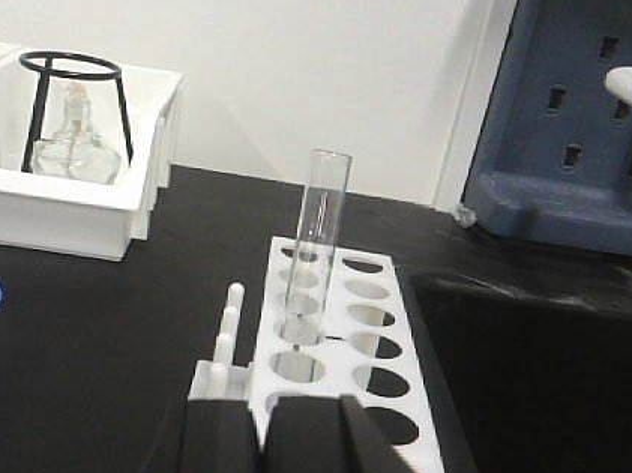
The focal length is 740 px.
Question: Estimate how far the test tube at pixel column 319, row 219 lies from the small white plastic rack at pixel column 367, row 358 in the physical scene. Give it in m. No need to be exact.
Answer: 0.07

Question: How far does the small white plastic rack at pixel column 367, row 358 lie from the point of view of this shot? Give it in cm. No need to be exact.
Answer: 31

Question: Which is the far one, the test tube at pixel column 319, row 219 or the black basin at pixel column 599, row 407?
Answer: black basin

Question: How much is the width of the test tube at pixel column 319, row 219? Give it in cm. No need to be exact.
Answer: 2

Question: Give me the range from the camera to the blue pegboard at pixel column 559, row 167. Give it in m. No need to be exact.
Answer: 0.79

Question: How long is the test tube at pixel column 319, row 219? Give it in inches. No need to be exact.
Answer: 3

